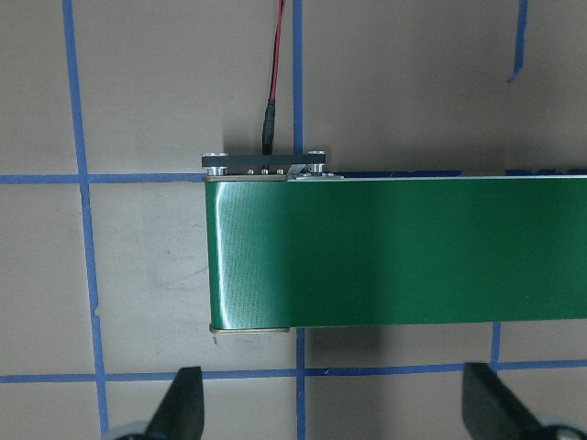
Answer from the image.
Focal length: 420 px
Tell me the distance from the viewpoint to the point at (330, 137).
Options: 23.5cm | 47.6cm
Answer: 47.6cm
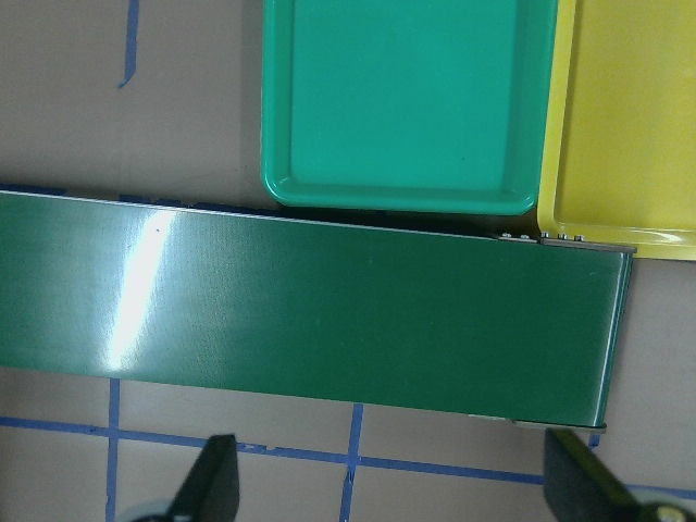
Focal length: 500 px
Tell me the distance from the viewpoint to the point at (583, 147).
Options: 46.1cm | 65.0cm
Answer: 46.1cm
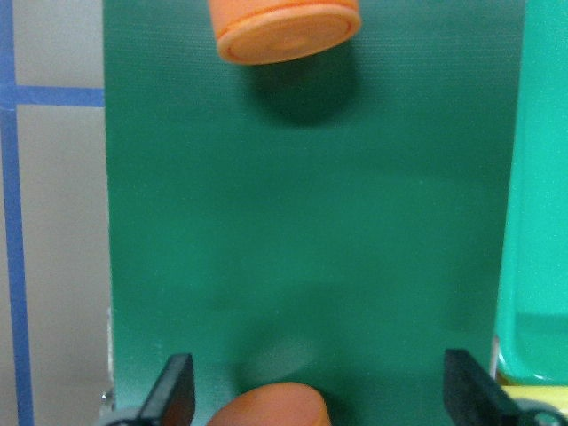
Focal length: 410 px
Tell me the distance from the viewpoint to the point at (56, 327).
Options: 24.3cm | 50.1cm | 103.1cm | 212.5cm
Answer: 24.3cm
